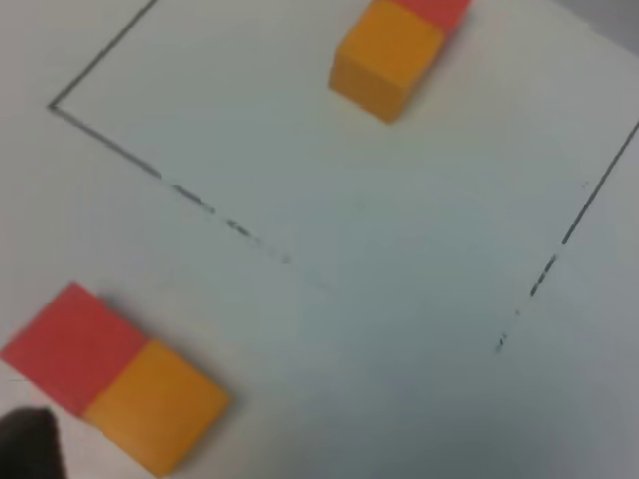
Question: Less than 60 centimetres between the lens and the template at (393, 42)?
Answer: yes

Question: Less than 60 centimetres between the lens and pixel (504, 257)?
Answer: yes

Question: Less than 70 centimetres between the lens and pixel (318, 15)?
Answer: yes

